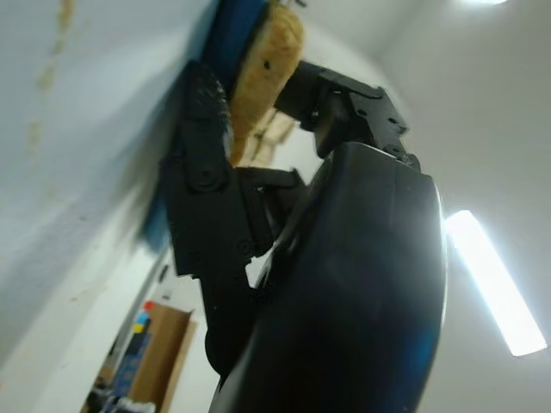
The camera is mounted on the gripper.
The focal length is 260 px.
lens-to-pixel [223, 337] distance:
7 cm
pixel [222, 341] depth from viewpoint:
7 cm
pixel [216, 331] distance from lens:
7 cm
